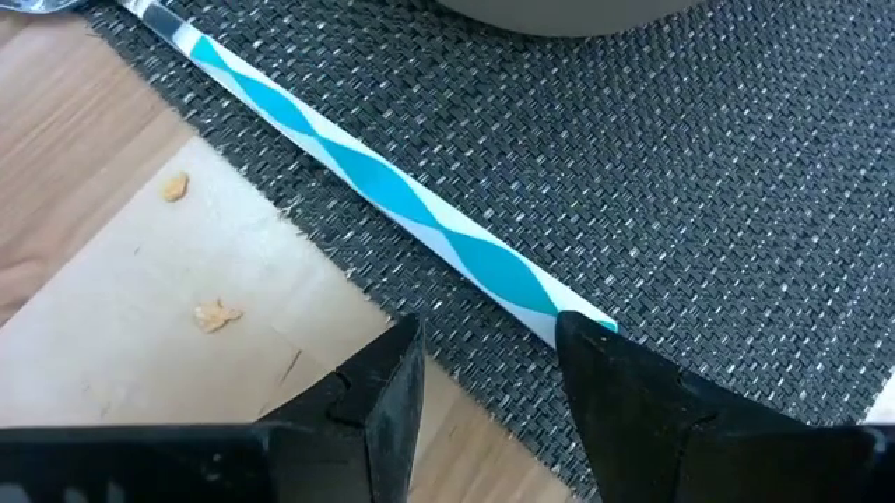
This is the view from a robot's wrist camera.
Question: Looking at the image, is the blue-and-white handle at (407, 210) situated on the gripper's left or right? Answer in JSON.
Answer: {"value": "left"}

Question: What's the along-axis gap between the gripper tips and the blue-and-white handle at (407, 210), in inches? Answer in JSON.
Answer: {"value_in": 0.6}

